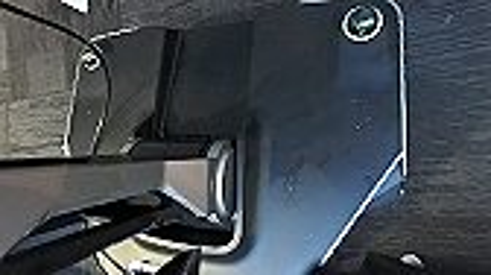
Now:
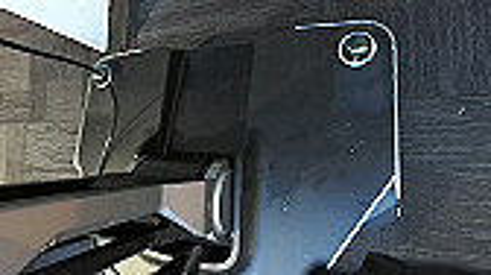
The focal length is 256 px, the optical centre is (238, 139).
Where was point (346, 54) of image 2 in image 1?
[351, 28]
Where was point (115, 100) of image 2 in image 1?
[107, 82]
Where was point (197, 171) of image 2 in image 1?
[197, 152]
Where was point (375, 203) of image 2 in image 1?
[381, 181]
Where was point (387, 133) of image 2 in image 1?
[394, 108]
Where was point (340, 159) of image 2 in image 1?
[345, 136]
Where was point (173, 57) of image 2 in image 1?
[168, 36]
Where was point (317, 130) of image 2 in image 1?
[321, 107]
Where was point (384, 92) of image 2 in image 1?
[390, 67]
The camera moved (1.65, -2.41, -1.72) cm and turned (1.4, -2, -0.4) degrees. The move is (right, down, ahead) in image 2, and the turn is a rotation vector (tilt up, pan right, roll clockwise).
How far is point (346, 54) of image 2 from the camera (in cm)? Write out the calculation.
In image 1: (351, 28)
Lens distortion: small
Without the rotation = (351, 28) rotated by (-1.4, 2, 0.4) degrees = (361, 34)
Disparity in y = 34 - 54 = -20 px
Pixels from centre = 34 - 139 = -105 px
Depth = (focal length * move down - pixels from centre * move ahead) / disparity = (256 * (-2.41) - (-105) * (-1.72)) / (-20) = (-616.96 - 180.6) / (-20) = -797.56 / (-20) = 39.9 cm
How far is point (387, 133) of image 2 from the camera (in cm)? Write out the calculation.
In image 1: (394, 108)
Lens distortion: small
Without the rotation = (394, 108) rotated by (-1.4, 2, 0.4) degrees = (406, 115)
Disparity in x = 406 - 387 = 19 px
Pixels from centre = 406 - 238 = 168 px
Depth = (focal length * move right - pixels from centre * move ahead) / disparity = (256 * 1.65 - 168 * (-1.72)) / 19 = (422.4 - (-288.96)) / 19 = 711.36 / 19 = 37.4 cm
